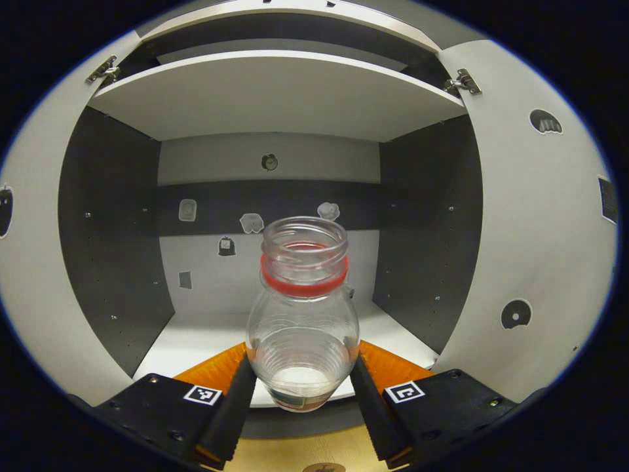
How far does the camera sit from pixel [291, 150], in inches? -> 16.3in
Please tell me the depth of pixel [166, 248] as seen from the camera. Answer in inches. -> 14.9in
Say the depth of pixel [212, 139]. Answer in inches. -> 14.5in
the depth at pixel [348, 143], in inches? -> 17.3in
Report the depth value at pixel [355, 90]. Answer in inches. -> 8.4in
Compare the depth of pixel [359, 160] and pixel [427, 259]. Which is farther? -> pixel [359, 160]
